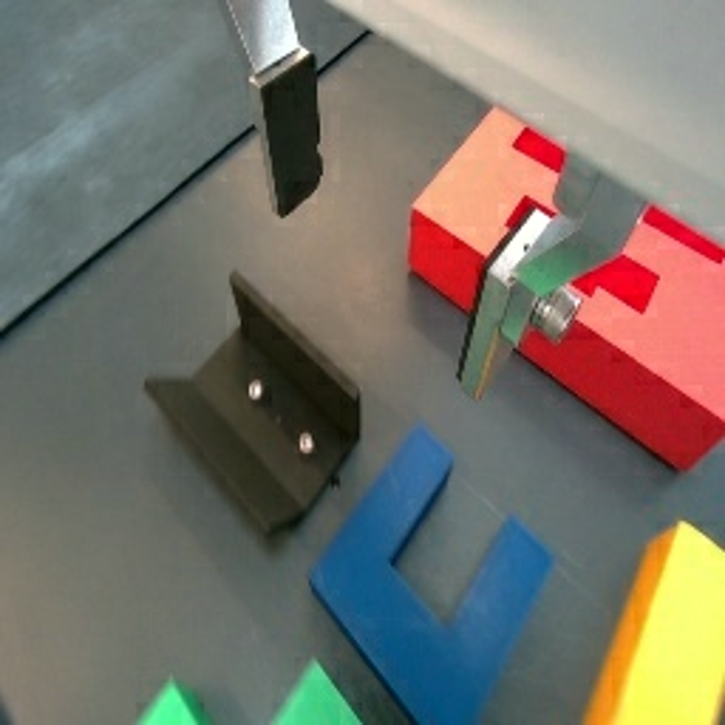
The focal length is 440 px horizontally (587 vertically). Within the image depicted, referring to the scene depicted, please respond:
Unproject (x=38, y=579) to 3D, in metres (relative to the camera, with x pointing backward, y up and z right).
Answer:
(-0.276, -0.103, -0.200)

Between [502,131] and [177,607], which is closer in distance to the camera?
[177,607]

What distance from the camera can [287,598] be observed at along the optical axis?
26.9cm

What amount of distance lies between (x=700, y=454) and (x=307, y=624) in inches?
10.19

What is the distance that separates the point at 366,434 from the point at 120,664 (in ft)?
0.601

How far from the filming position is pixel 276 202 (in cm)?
16.6

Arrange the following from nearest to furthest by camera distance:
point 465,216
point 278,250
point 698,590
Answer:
point 698,590 → point 465,216 → point 278,250

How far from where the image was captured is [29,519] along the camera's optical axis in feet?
0.961

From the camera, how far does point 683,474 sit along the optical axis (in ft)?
0.978

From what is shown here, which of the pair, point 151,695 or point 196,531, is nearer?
point 151,695

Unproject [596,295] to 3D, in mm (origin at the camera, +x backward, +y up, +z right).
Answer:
(-297, 34, 163)

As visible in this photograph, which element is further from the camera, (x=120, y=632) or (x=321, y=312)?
(x=321, y=312)

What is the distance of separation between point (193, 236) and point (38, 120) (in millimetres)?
141

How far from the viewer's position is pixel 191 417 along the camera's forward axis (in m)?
0.289

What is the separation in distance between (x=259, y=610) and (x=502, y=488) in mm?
168

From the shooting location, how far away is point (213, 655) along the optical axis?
256 mm

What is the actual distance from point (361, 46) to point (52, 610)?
1.721 feet

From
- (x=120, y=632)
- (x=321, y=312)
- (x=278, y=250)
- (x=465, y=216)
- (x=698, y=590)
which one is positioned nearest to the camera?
(x=698, y=590)

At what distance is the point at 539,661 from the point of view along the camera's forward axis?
0.827ft

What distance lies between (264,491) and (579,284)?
271mm

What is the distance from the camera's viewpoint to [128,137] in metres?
0.404

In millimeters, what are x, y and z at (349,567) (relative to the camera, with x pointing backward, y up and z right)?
(-247, -86, -3)

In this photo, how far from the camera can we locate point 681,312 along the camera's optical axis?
289 millimetres
